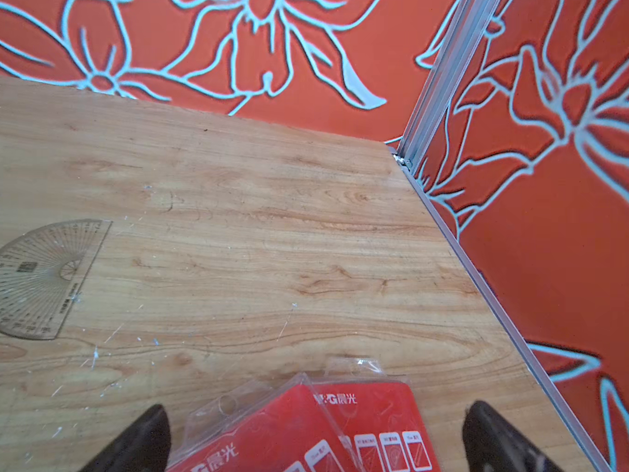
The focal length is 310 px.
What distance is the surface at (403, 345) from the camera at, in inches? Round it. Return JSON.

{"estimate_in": 9}

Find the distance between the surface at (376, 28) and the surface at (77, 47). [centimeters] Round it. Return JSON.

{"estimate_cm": 41}

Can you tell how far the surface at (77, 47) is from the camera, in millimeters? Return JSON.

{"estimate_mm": 409}

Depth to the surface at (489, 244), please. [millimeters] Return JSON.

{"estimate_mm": 377}

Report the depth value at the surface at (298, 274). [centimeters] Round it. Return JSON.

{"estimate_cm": 26}

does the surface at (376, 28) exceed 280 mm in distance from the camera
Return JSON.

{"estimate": true}

